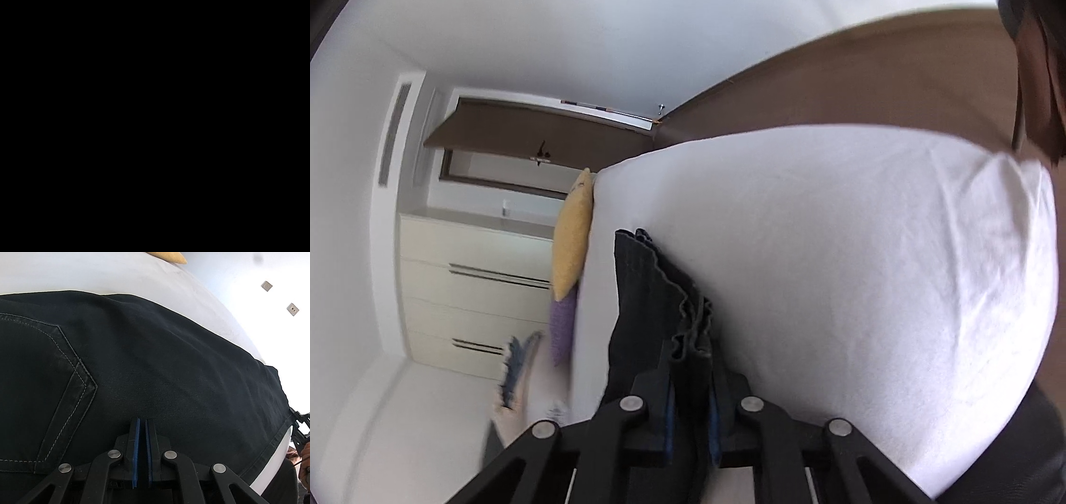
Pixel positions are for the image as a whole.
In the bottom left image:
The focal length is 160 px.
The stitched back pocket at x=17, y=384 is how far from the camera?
The depth is 3.5 in.
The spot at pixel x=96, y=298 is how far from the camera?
The depth is 6.9 in.
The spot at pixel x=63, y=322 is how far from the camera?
The depth is 5.5 in.
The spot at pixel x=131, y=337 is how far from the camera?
The depth is 6.7 in.
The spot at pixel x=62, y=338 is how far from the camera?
The depth is 5.1 in.
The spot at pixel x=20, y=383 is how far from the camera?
The depth is 3.6 in.
